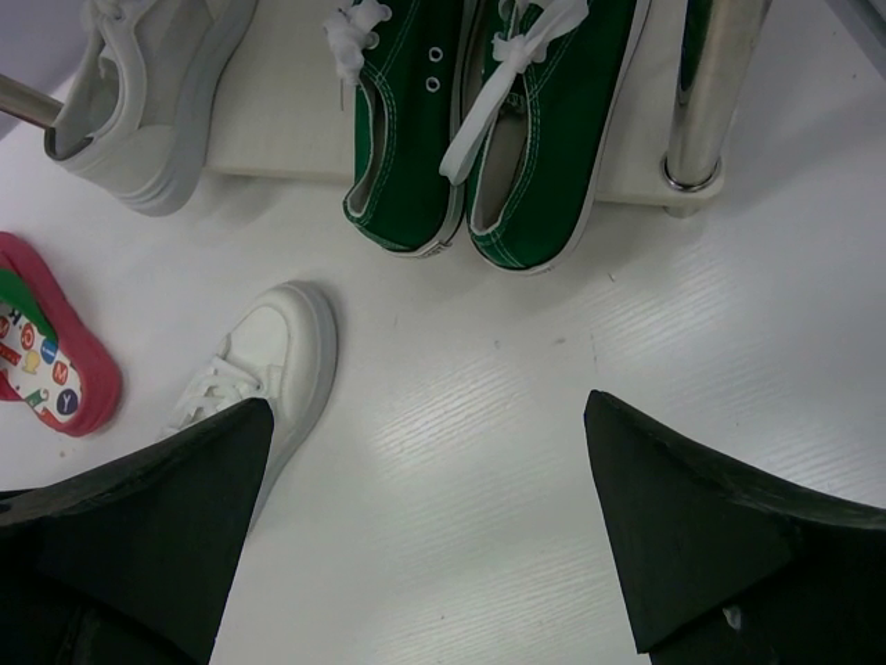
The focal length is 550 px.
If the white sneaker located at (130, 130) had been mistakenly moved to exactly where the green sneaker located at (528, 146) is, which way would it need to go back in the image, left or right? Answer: left
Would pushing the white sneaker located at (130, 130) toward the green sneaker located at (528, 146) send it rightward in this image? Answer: yes
